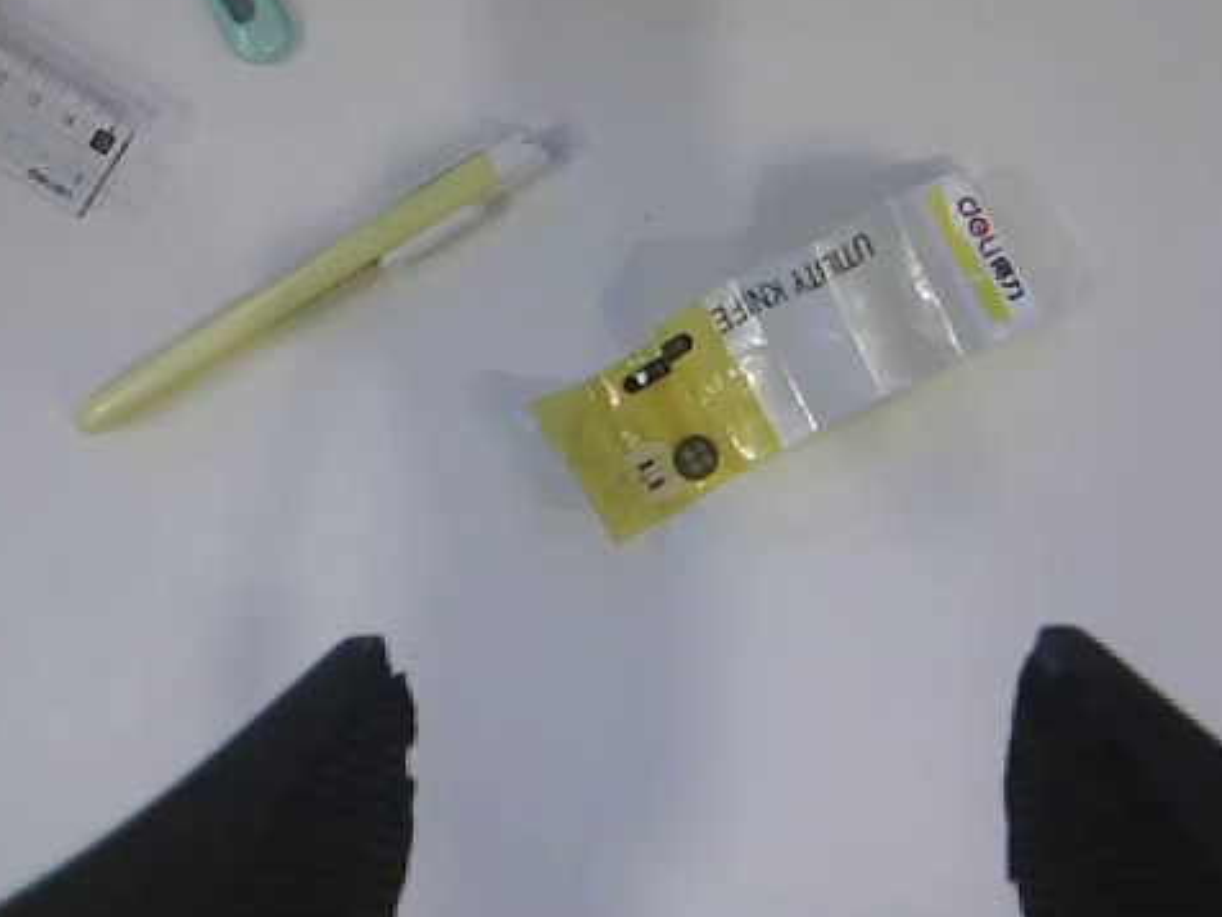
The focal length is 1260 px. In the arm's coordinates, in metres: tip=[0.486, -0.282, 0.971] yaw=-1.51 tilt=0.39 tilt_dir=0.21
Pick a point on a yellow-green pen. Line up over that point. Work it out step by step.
Yellow-green pen: at (445, 206)
Spot straight below the gripper: (732, 480)
Gap right in the picture ≈ -0.068 m
Gap up in the picture ≈ 0.066 m
Picture right, in the arm's axes = (cos(yaw), sin(yaw)) = (cos(-1.51), sin(-1.51)) = (0.061, -0.998)
Picture up, in the arm's axes = (-sin(yaw), cos(yaw)) = (0.998, 0.061)
Move = gap right × picture right + gap up × picture up = -0.068 × (0.061, -0.998) + 0.066 × (0.998, 0.061) = (0.062, 0.072) m
Goal = tip + move = (0.486, -0.282) + (0.062, 0.072) = (0.548, -0.210) m
Distance to move = √(0.062² + 0.072²) = 0.095 m
Lined up already (within 0.02 m)? 0.095 ≥ 0.02, so no
